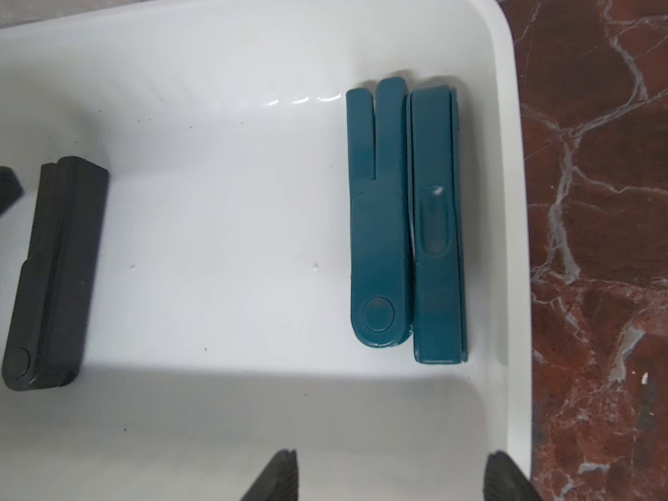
Operator: Along the direction of approach, how far does the black pliers seen at column 52, row 271 lie ahead of the tips?
(1) 463 mm
(2) 144 mm
(3) 258 mm
Robot: 2
Operator: How far does the storage box seen at column 213, row 47 sit from the gripper fingertips?
(1) 231 mm
(2) 98 mm
(3) 151 mm
(4) 356 mm
Robot: 1
Operator: How far must the arm move sideways so the gripper is aligned with the black pliers seen at column 52, row 271?
(1) left by 215 mm
(2) right by 215 mm
Robot: 1
